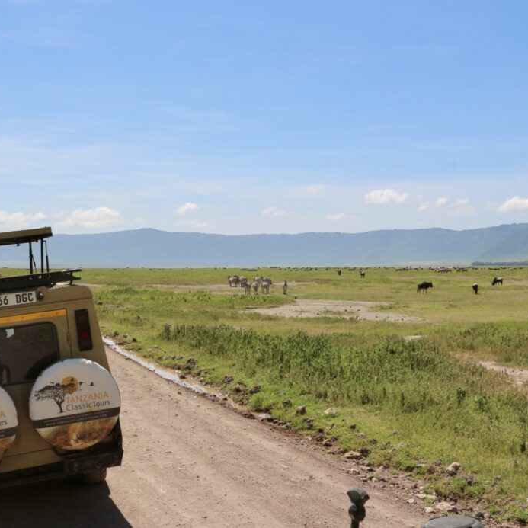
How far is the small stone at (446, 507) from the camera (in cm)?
924.2
